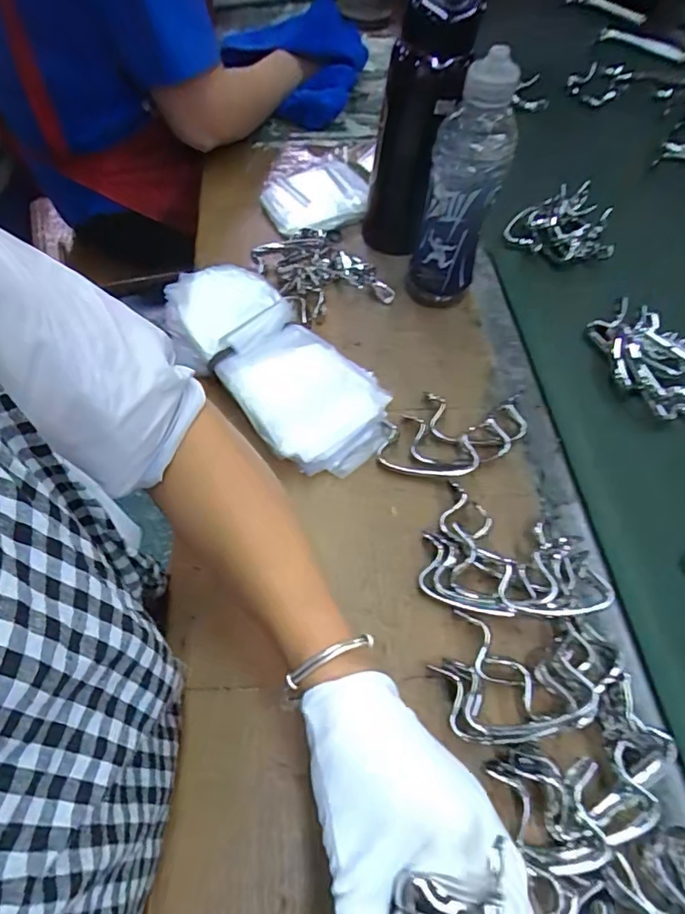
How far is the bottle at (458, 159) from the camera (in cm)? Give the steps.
Opposite edges: (509, 46), (423, 305)
Actual span ≈ 26.1 cm
Apparent span = sqrt((509 - 423)^2 + (305 - 46)^2) = 273 px
Focal length ≈ 540 px
Depth = focal length * actual span / apparent span = 540 * 26.1 / 273 = 51.6 cm
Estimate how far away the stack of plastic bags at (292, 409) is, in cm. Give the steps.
Opposite edges: (256, 340), (360, 466)
Actual span ≈ 15.3 cm
Apparent span = sqrt((360 - 256)^2 + (466 - 340)^2) = 163 px
Depth = focal length * actual span / apparent span = 540 * 15.3 / 163 = 50.7 cm
